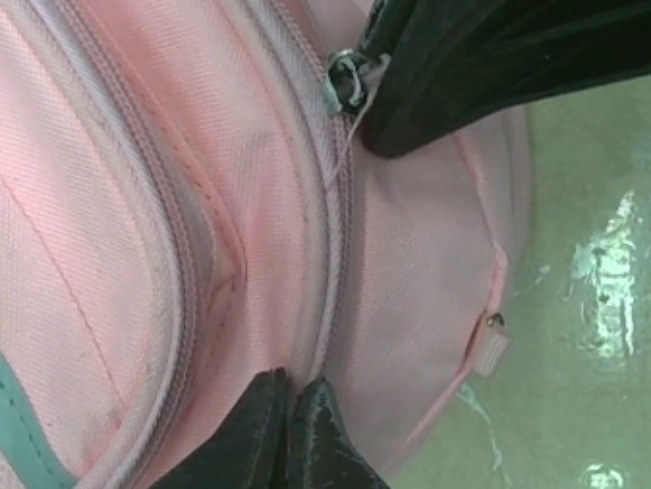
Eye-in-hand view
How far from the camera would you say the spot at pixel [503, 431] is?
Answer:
294 mm.
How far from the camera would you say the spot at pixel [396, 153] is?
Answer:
161 mm.
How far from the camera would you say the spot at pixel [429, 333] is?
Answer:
166 mm.
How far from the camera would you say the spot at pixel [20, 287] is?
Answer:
136 mm.
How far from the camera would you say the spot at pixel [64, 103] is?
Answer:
128 mm.
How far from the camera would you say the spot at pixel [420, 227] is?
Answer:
164 mm.
